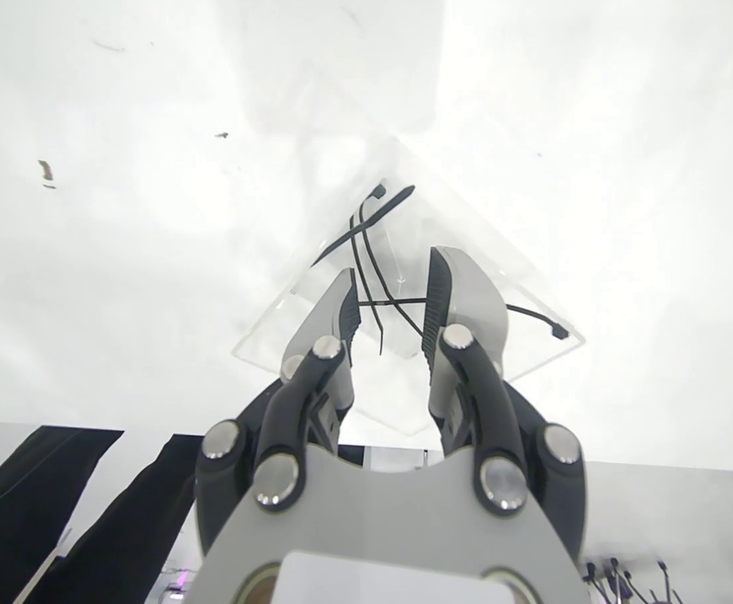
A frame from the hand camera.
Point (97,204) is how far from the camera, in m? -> 0.133 metres
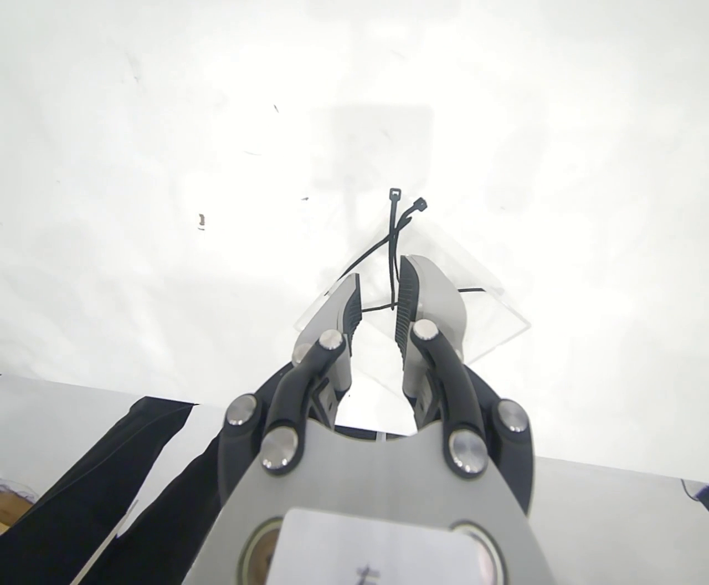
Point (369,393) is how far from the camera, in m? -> 0.229 metres
